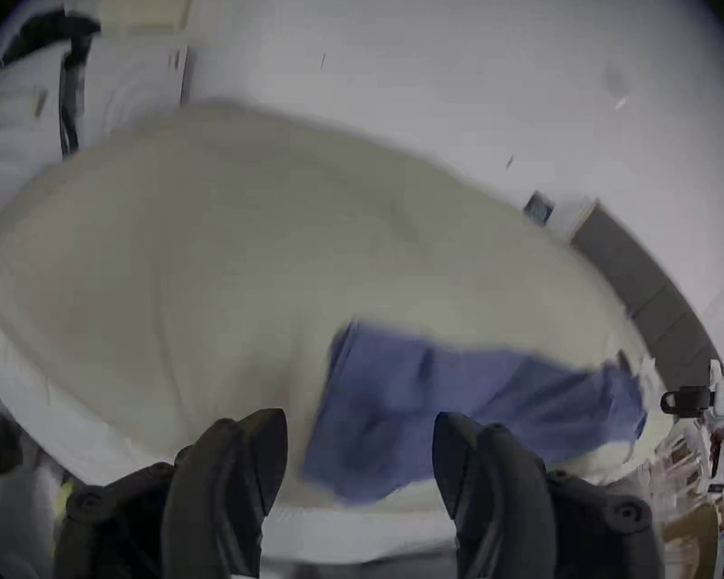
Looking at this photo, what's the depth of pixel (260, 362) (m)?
around 0.197m
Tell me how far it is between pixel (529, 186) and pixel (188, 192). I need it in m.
around 1.442m
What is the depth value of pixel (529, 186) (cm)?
around 110.2cm
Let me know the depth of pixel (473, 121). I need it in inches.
around 37.0in
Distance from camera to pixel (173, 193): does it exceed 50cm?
no
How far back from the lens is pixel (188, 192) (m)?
around 0.314m
